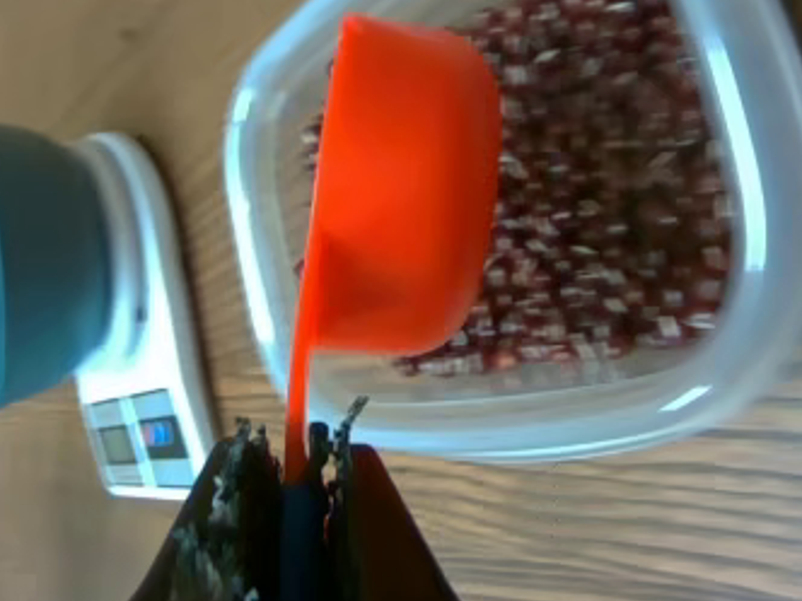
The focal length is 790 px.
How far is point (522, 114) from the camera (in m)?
0.20
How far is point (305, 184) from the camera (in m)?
0.25
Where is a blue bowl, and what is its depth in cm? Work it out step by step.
Position in the image: (20, 225)
Edge pixels: (11, 126), (31, 393)
Size in pixels = sqrt((31 - 11)^2 + (393 - 126)^2) = 268 px
Real size ≈ 13.9 cm
Depth = focal length * real size / size in pixels = 790 * 13.9 / 268 = 41.0 cm
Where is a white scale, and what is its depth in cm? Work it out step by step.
Position in the image: (143, 370)
Edge pixels: (94, 137), (162, 497)
Size in pixels = sqrt((162 - 94)^2 + (497 - 137)^2) = 366 px
Real size ≈ 21.0 cm
Depth = focal length * real size / size in pixels = 790 * 21.0 / 366 = 45.3 cm
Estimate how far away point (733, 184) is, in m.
0.12
